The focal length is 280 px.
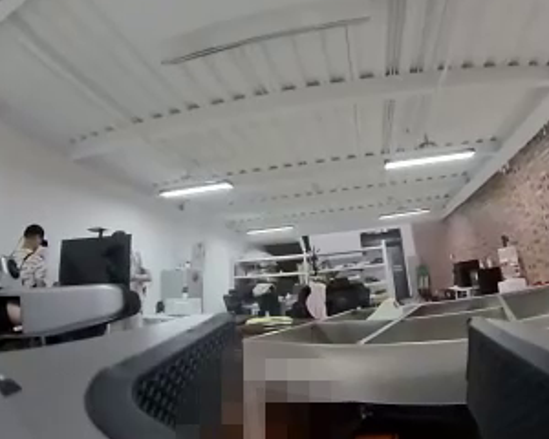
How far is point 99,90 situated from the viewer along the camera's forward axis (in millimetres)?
2521

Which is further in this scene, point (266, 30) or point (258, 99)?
point (258, 99)

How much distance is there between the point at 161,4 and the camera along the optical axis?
1.30 meters

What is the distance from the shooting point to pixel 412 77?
2.11 meters

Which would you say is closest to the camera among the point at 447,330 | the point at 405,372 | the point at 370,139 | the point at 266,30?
the point at 405,372

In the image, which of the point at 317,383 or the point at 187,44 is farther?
the point at 187,44

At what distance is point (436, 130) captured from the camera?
10.142 ft

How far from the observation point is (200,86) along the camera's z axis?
2.49 meters

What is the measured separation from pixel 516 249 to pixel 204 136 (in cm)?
462.3

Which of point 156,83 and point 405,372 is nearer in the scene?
point 405,372

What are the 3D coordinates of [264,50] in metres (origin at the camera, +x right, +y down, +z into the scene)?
(-0.137, -1.350, 2.011)

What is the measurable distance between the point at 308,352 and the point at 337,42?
222.2 centimetres

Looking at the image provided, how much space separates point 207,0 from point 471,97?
110.61 inches

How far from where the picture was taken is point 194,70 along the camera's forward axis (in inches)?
89.37

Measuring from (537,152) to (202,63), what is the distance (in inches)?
148.49

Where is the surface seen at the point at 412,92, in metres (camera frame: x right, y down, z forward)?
(1.227, -1.158, 2.120)

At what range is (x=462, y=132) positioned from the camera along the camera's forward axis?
3.09 metres

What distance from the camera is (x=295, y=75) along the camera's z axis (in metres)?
2.31

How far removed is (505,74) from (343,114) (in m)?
1.81

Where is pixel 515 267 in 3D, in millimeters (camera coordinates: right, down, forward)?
(3299, 826, 2968)

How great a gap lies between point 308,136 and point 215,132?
1.16 metres

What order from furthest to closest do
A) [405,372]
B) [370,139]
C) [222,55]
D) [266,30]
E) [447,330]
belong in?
[370,139] > [222,55] > [266,30] > [447,330] > [405,372]

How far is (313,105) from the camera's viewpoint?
2428 mm
